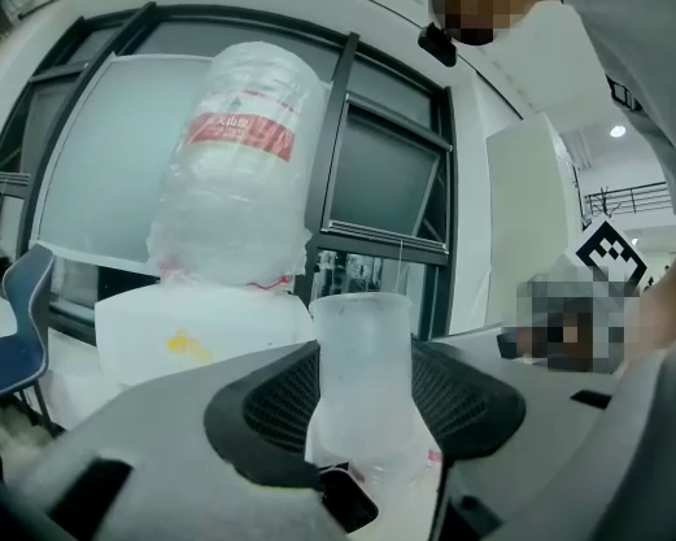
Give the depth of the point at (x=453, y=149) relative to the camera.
Maybe 111.7 centimeters.
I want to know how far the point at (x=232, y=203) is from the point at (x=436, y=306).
About 130.4 centimeters, straight-line.
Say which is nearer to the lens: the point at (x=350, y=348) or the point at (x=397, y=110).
The point at (x=350, y=348), I think.
